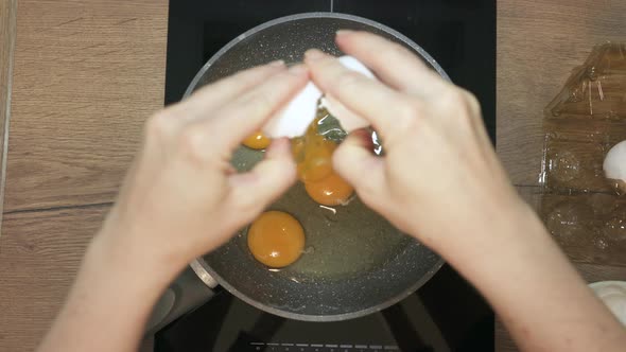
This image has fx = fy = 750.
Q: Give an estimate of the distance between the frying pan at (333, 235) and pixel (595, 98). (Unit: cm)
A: ~26.5 centimetres
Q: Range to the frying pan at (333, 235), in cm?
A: The frying pan at (333, 235) sits about 62.1 centimetres away.
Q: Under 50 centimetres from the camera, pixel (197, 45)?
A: No.
